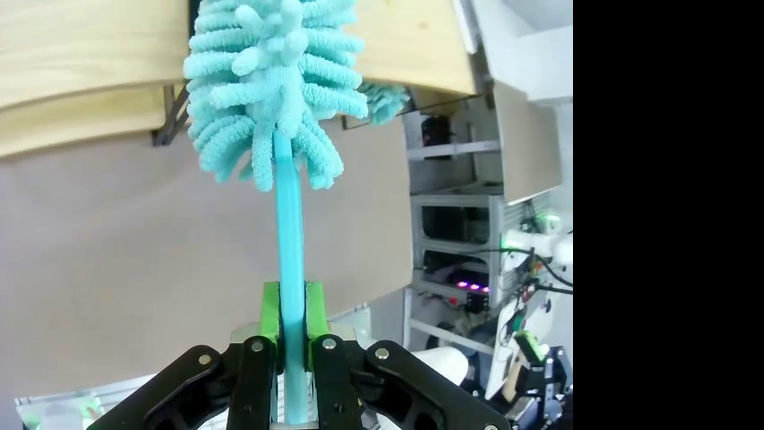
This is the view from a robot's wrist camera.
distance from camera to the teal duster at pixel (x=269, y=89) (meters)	0.10
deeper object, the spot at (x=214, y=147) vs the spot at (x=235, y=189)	spot at (x=235, y=189)
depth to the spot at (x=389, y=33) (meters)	0.32
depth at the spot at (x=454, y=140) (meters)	2.12
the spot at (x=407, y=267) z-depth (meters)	0.84
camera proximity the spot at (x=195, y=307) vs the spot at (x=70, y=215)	spot at (x=70, y=215)
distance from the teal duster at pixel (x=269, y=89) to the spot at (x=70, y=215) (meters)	0.52
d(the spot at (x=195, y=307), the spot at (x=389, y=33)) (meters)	0.55
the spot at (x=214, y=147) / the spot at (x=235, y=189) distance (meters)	0.50
